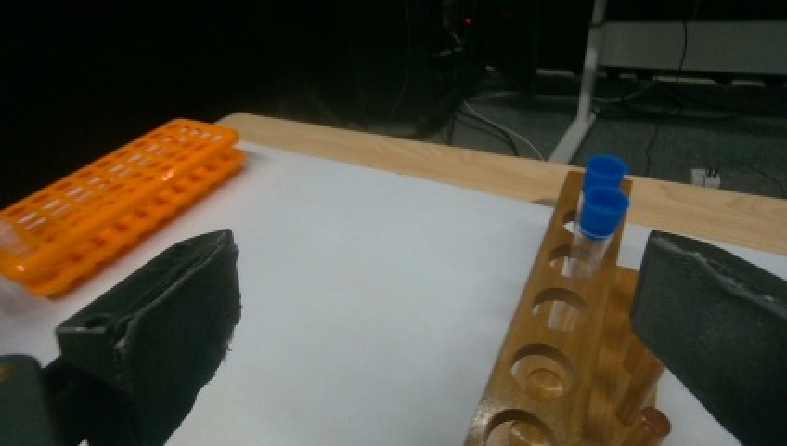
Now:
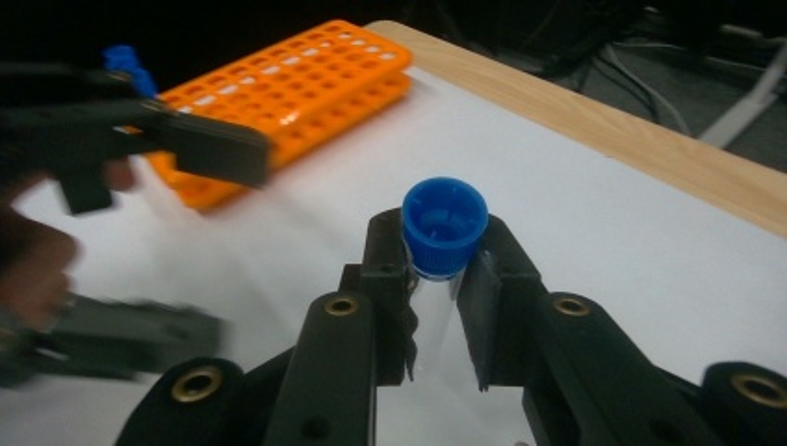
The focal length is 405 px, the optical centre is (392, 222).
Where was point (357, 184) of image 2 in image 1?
hidden
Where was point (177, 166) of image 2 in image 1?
moved
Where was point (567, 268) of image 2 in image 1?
[365, 259]
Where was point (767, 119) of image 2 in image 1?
[595, 133]
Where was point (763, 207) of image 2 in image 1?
[514, 184]
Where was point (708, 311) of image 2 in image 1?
[464, 260]
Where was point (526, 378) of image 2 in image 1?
on the gripper
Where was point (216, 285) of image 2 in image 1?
hidden
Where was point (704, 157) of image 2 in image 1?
[476, 160]
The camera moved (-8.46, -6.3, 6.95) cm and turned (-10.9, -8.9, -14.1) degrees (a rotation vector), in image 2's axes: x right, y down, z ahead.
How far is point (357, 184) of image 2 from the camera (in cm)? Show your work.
Match in image 1: hidden, so can't triangulate
Depth: about 33.5 cm
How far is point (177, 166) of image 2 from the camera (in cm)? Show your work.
Match in image 1: it moved, so can't triangulate
Depth: about 16.2 cm
